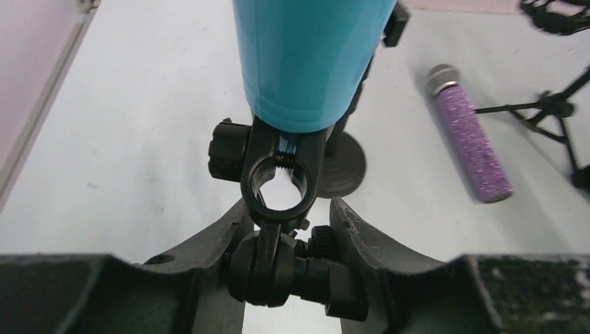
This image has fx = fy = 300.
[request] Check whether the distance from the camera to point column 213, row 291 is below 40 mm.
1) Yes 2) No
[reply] 2) No
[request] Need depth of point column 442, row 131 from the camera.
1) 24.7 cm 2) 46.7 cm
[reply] 2) 46.7 cm
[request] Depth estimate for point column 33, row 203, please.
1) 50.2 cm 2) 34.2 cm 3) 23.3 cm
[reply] 2) 34.2 cm
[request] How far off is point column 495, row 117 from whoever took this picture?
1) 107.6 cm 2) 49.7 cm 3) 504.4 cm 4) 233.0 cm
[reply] 2) 49.7 cm
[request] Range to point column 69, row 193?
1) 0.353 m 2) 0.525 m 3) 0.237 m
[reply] 1) 0.353 m
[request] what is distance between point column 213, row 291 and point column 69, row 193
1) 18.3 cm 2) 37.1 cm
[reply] 2) 37.1 cm
